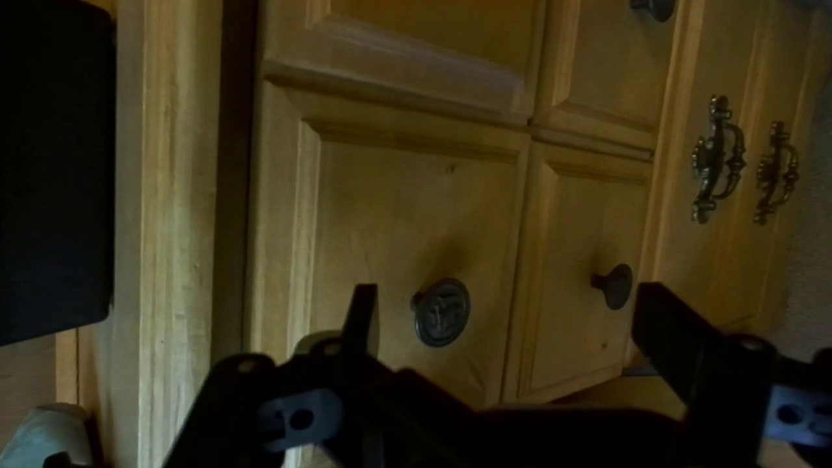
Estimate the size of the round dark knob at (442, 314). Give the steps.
Real size ≈ 2.9 cm
Endpoints: (436, 282), (448, 344)
Size in pixels = √((448 - 436)² + (344 - 282)²) = 63 px
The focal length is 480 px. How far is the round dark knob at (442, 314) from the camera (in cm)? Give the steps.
Depth = focal length · real size / size in pixels = 480 · 2.9 / 63 = 22.1 cm
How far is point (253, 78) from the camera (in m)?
0.168
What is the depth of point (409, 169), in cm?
20.9
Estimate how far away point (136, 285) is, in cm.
17.4
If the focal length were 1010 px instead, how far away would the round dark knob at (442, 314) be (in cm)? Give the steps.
Depth = focal length · real size / size in pixels = 1010 · 2.9 / 63 = 46.5 cm
